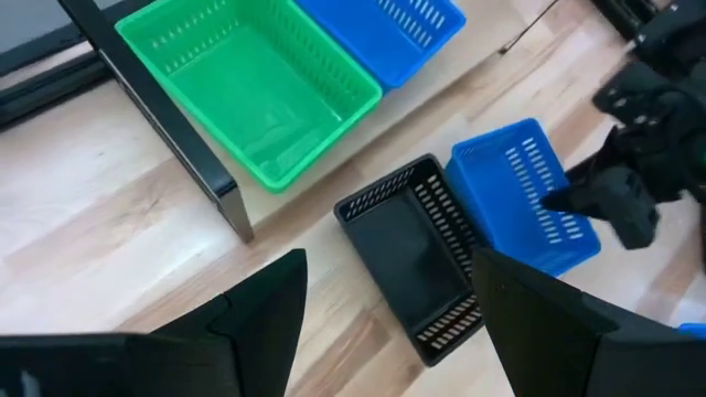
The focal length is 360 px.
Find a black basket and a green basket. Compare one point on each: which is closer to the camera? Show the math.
Black basket: pixel (410, 229), depth ≈ 37.6 cm
Green basket: pixel (241, 56), depth ≈ 30.8 cm
Compare the depths: 30.8 < 37.6
Closer to the camera: green basket
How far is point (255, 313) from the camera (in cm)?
6.7
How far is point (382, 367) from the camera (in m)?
0.335
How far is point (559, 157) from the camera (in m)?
0.454
